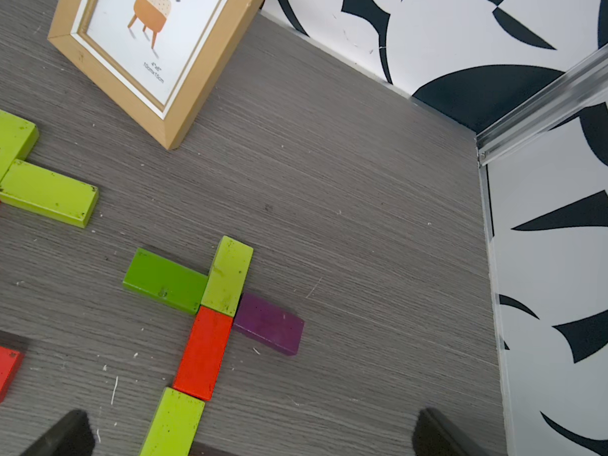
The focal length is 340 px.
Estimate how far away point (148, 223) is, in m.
0.28
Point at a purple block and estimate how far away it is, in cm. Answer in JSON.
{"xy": [262, 321], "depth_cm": 27.5}
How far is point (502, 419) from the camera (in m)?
0.34
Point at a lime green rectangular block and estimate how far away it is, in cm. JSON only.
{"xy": [8, 135], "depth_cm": 25.3}
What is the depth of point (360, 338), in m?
0.31
